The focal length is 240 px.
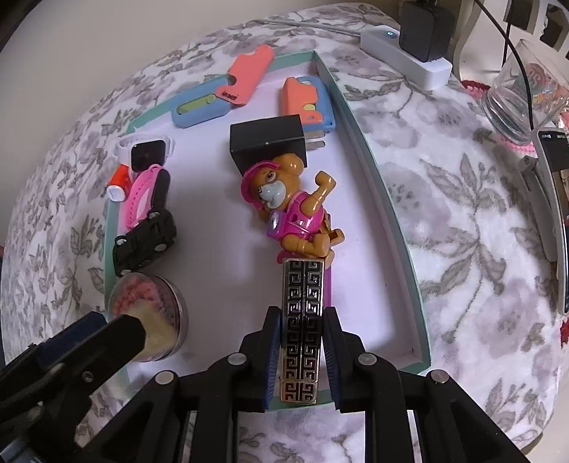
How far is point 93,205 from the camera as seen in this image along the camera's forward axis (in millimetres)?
246

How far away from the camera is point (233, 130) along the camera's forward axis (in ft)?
0.520

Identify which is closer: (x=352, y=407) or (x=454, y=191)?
(x=352, y=407)

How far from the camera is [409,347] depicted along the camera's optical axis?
5.10 inches

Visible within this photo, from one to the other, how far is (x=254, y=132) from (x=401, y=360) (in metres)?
0.181

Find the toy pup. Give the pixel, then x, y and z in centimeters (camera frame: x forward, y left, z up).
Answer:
(291,209), at (14.2, -0.4, 1.3)

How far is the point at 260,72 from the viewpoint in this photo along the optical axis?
7.82 inches

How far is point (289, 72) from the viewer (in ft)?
0.732

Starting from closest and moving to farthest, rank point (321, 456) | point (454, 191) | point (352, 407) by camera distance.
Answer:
point (352, 407) < point (321, 456) < point (454, 191)

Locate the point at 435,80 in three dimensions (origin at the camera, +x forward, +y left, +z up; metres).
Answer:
(0.183, -0.156, 0.167)

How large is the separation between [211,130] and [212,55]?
193 mm

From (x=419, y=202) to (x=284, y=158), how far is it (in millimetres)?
105

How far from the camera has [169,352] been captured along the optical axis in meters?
0.142

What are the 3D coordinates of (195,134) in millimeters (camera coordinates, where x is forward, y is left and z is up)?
(227, 93, 102)

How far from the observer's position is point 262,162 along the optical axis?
0.498 feet

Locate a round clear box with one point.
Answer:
[173,296]

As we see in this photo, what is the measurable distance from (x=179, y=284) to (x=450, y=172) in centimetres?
24.1

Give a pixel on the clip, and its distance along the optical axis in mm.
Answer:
(302, 330), 111 mm

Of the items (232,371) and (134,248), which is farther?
(134,248)

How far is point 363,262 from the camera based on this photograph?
6.07 inches
